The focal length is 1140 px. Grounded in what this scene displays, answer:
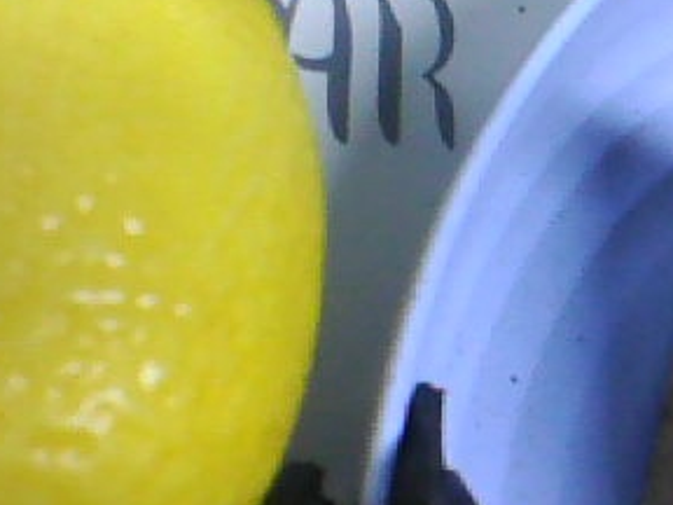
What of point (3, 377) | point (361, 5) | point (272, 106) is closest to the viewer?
point (3, 377)

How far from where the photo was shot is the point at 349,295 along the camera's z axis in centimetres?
17.2

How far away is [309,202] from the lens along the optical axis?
4.51 inches

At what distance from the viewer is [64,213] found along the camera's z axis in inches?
3.69

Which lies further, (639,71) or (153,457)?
(639,71)

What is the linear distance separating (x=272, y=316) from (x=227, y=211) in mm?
11

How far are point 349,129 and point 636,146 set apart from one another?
0.152ft

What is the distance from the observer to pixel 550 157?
0.170 meters

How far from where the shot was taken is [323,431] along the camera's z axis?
160mm

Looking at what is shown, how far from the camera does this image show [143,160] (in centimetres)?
9.8

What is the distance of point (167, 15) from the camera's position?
10.3cm

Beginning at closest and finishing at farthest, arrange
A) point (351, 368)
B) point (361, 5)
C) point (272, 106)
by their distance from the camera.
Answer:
1. point (272, 106)
2. point (351, 368)
3. point (361, 5)

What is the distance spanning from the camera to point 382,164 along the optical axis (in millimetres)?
186

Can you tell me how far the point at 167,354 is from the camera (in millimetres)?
95

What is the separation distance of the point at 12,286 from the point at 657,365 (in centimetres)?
12.2

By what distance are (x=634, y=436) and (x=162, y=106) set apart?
10.9cm

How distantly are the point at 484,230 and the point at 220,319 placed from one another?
68 mm

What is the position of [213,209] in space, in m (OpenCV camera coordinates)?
(-0.011, -0.004, 0.102)

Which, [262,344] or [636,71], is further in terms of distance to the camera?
[636,71]

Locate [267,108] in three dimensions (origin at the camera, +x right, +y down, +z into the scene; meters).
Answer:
(-0.006, -0.014, 0.109)

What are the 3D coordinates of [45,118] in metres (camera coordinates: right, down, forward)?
(-0.024, -0.011, 0.095)

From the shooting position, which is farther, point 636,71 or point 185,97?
point 636,71
